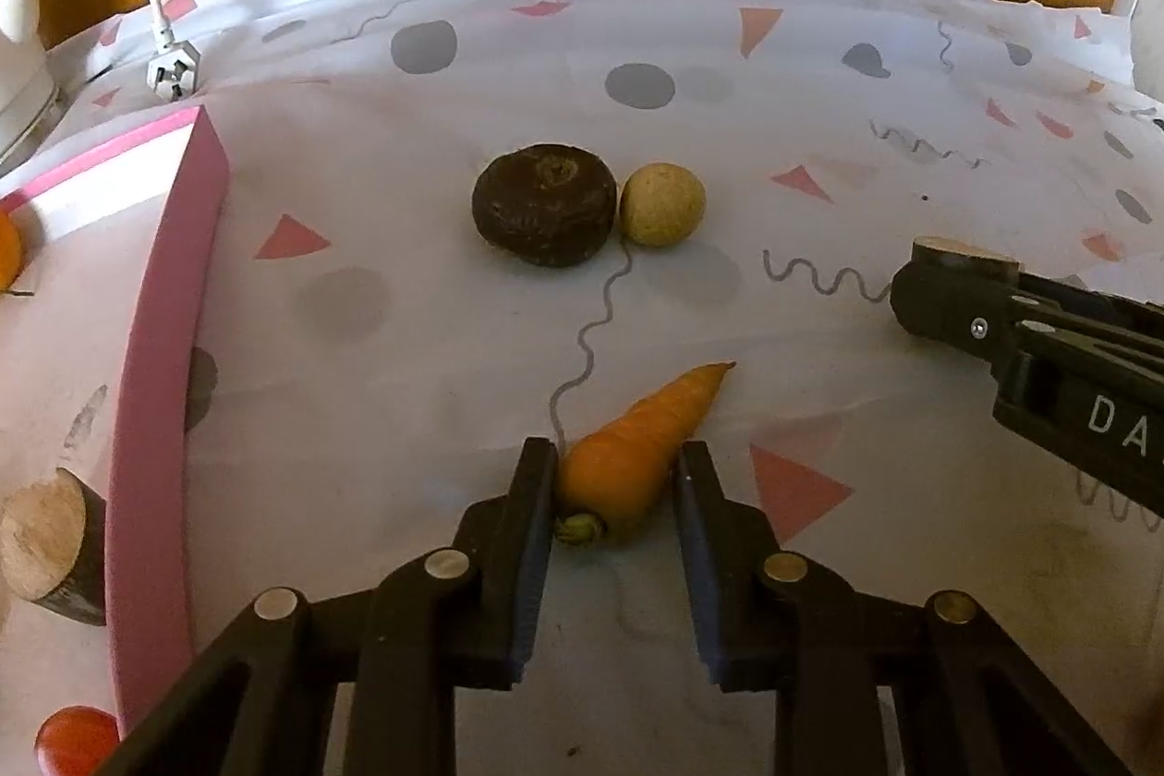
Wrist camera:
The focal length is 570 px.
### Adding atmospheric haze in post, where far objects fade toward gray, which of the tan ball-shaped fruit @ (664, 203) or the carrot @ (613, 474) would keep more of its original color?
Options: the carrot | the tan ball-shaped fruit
the carrot

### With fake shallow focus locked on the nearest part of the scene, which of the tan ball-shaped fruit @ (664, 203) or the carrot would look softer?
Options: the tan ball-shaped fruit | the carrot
the tan ball-shaped fruit

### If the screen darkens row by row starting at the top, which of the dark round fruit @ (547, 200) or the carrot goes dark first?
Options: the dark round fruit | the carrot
the dark round fruit

